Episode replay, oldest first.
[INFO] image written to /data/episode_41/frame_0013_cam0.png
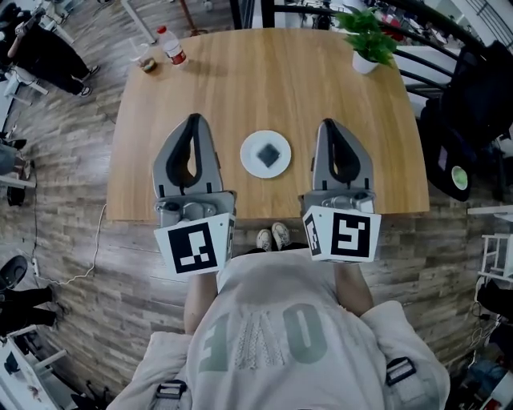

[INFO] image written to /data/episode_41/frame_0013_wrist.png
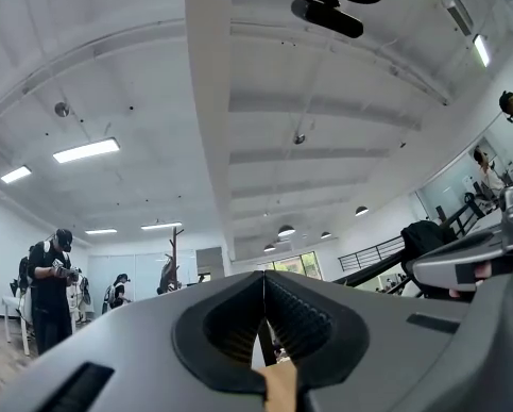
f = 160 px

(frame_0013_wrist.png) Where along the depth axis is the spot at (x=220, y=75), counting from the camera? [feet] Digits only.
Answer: 2.4
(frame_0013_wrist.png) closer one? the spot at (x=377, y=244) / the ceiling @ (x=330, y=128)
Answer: ceiling @ (x=330, y=128)
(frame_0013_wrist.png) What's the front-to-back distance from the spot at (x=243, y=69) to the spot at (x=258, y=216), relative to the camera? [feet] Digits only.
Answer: 14.3
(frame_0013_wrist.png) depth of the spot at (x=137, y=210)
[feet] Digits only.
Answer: 15.6
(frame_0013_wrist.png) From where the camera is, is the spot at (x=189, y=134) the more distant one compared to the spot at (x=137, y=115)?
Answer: Yes
